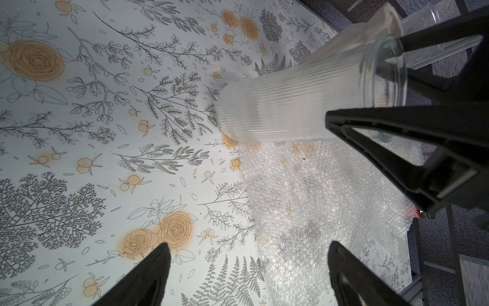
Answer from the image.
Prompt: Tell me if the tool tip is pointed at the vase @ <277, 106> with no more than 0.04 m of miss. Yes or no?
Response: no

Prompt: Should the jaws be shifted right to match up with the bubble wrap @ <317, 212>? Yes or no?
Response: yes

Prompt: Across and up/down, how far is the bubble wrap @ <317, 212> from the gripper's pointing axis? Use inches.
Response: right by 5.9 in, then down by 7.2 in

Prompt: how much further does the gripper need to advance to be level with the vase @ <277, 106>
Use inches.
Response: about 4.9 in

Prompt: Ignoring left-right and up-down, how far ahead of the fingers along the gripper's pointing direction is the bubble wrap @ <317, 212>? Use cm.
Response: about 20.9 cm

